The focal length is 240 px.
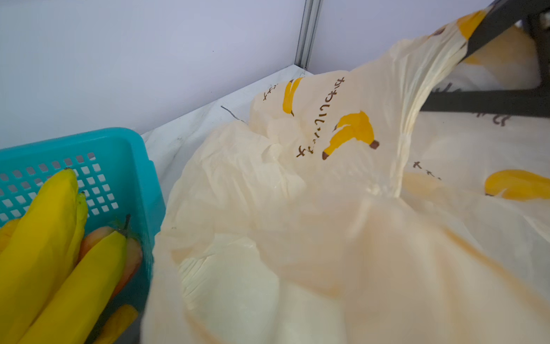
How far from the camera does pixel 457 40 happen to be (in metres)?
0.122

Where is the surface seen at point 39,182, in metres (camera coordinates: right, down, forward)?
(-0.250, 0.010, 0.236)

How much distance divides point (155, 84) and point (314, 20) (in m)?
0.435

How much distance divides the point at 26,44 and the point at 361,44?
0.606m

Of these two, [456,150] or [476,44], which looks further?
[456,150]

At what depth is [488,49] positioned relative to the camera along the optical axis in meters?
0.125

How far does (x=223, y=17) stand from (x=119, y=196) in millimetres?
343

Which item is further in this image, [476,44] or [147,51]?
[147,51]

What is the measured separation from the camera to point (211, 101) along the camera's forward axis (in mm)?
512

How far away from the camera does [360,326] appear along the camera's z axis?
8.0 centimetres

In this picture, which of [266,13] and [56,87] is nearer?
[56,87]

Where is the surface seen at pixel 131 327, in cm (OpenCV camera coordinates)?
(-4.5, 4.6, 7.2)

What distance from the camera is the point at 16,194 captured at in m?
0.227

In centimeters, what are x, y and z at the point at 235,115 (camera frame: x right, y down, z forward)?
(-7.9, -10.4, 46.4)

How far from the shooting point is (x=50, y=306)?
16.2cm

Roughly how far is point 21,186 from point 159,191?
0.155 m

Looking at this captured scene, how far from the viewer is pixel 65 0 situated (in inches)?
10.20

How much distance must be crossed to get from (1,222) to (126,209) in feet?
0.380

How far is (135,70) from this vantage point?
357mm

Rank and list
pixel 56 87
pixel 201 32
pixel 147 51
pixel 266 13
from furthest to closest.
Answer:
pixel 266 13 > pixel 201 32 > pixel 147 51 > pixel 56 87

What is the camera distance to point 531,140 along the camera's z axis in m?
0.136

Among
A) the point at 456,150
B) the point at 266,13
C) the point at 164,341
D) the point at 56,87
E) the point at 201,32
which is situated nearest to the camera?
the point at 164,341

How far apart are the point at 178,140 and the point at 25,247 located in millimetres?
262
